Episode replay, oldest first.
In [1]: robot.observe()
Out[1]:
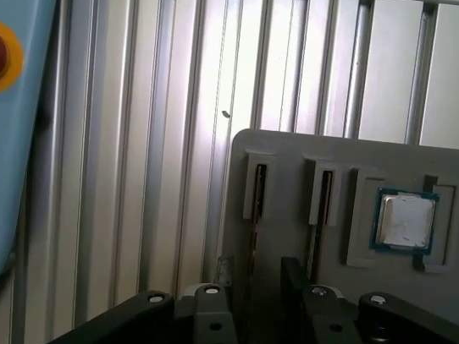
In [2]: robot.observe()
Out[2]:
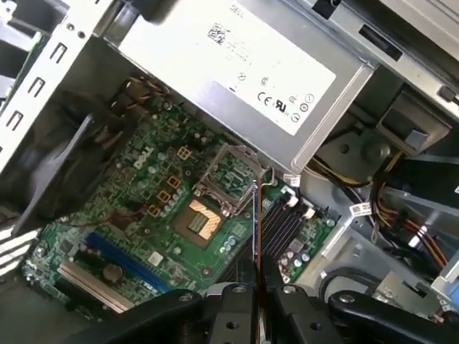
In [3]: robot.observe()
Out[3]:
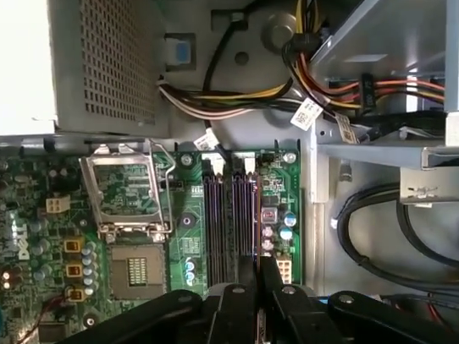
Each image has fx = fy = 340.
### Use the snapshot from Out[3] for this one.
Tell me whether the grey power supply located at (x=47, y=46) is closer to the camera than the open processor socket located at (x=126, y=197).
yes

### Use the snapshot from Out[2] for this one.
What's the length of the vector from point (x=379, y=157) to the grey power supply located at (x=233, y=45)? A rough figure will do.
Close to 0.23m.

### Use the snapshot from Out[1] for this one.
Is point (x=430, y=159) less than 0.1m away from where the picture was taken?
no

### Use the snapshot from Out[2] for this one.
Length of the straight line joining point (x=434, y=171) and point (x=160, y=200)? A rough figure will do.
Straight line: 0.25m.

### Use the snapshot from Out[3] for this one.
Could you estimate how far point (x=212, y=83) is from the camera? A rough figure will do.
It's roughly 0.24m from the lens.

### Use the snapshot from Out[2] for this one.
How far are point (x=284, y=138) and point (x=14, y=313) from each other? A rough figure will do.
That's roughly 0.31m.

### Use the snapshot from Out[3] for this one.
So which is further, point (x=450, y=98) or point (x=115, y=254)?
Probably point (x=115, y=254).

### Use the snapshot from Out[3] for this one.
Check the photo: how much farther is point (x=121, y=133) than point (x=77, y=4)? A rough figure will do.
Around 0.04m, I think.

